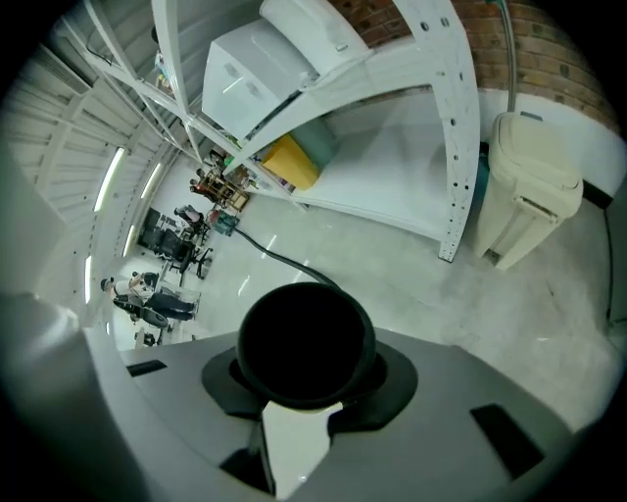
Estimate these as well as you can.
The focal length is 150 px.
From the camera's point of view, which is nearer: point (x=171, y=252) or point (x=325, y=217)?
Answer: Point (x=325, y=217)
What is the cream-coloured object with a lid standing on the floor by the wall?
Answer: A trash bin
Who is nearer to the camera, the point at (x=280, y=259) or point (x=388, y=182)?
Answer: Point (x=388, y=182)
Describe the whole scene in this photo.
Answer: This is a wide, tilted fisheye view of a workshop-like room with a pale shiny floor and long ceiling lights. White metal shelving and a cream bin stand near a brick and white wall, while people and chairs can be seen in the background. A grey surface with a dark round opening fills the bottom of the view.
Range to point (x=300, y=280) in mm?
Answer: Roughly 884 mm
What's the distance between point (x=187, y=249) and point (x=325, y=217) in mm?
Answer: Roughly 2914 mm
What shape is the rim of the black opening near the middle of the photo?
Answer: The rim is round.
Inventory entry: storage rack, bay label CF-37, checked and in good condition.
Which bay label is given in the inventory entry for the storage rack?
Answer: CF-37
